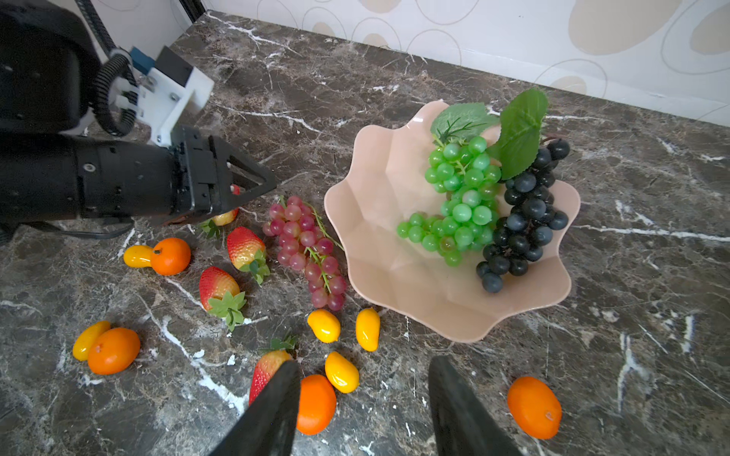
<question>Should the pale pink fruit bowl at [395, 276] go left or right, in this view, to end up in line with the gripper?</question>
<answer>left</answer>
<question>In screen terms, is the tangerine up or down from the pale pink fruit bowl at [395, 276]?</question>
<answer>down</answer>
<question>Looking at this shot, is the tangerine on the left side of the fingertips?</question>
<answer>Yes</answer>
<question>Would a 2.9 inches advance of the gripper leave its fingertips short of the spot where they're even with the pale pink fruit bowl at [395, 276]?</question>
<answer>Yes</answer>
